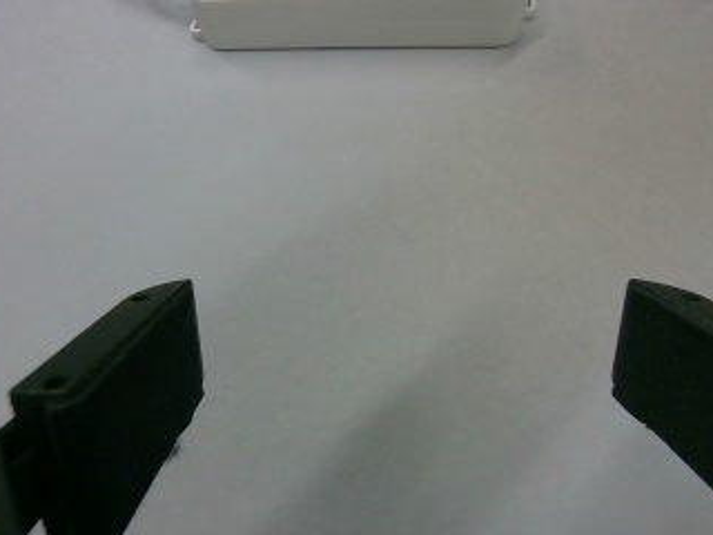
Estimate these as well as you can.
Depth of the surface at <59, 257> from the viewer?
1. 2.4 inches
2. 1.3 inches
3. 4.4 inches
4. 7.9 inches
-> 4
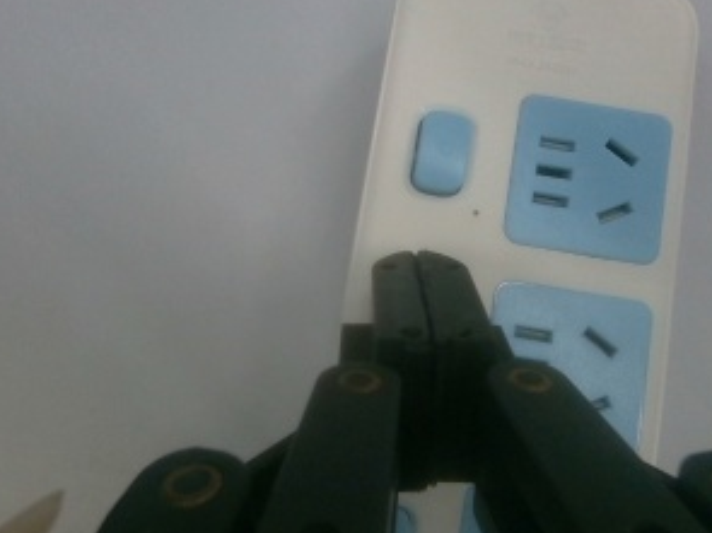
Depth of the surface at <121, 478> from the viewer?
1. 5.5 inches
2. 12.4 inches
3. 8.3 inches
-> 1
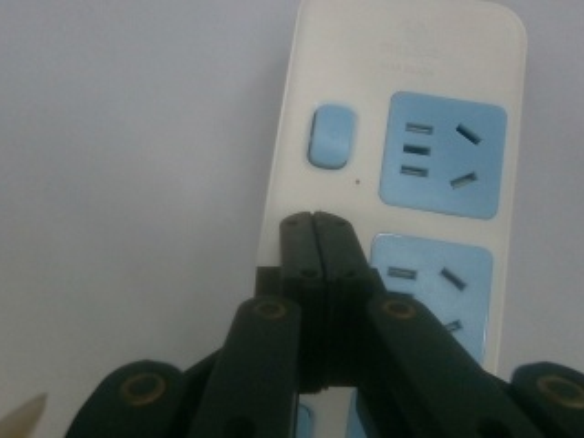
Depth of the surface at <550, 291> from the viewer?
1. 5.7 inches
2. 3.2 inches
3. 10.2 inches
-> 1
